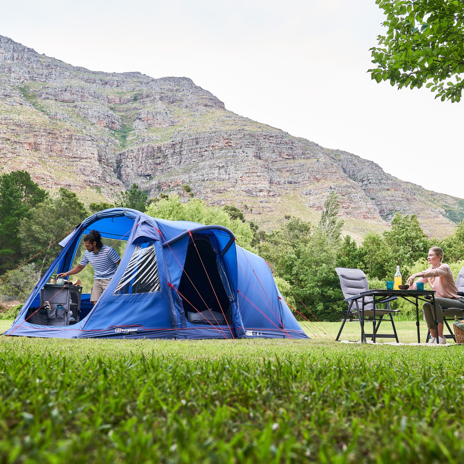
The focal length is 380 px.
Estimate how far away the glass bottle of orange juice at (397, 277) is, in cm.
530.5
